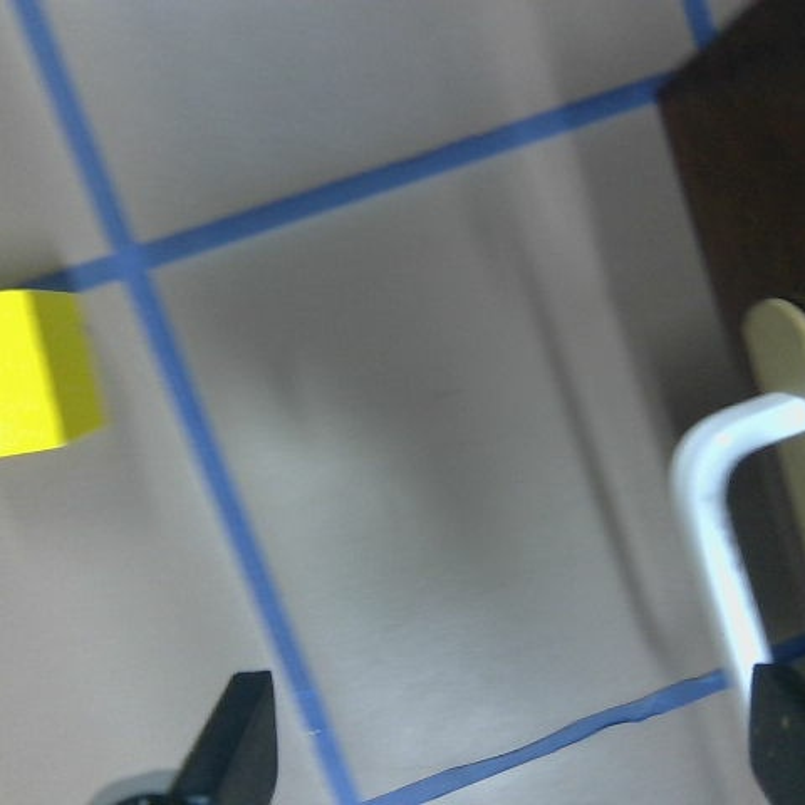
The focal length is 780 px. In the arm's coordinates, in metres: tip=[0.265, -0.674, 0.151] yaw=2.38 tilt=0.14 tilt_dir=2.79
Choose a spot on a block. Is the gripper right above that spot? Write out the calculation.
Block: pixel (0, 378)
Where the gripper would land: (432, 527)
Error right in the picture ~ -0.138 m
Error up in the picture ~ 0.065 m
Picture right, in the arm's axes = (cos(yaw), sin(yaw)) = (cos(2.38), sin(2.38)) = (-0.724, 0.690)
Picture up, in the arm's axes = (-sin(yaw), cos(yaw)) = (-0.690, -0.724)
Move = error right * picture right + error up * picture up = -0.138 * (-0.724, 0.690) + 0.065 * (-0.690, -0.724) = (0.055, -0.142) m
New position = tip + move = (0.265, -0.674) + (0.055, -0.142) = (0.320, -0.816) m
Distance to move = sqrt(0.055**2 + (-0.142)**2) = 0.152 m
Lined up (within 0.02 m)? 0.152 >= 0.02, so no
